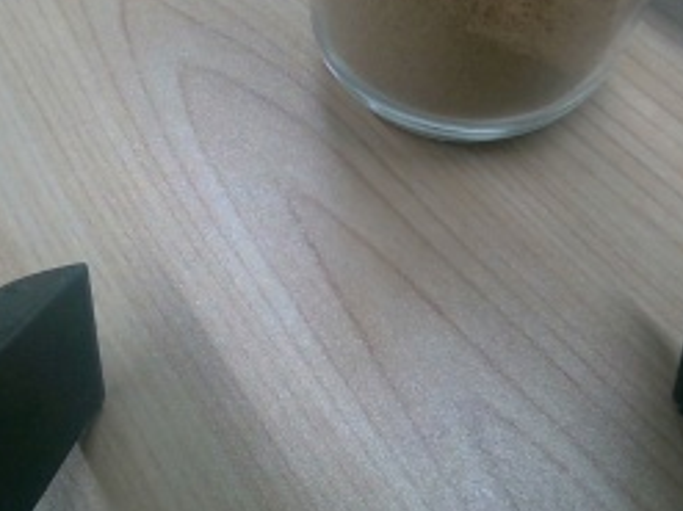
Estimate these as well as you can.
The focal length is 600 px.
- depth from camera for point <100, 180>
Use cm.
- Point <100, 180> lies at roughly 11.0 cm from the camera.
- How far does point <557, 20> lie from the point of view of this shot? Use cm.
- From the viewpoint of this photo, point <557, 20> is 9.0 cm away.
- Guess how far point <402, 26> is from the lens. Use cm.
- Point <402, 26> sits 9.2 cm from the camera.
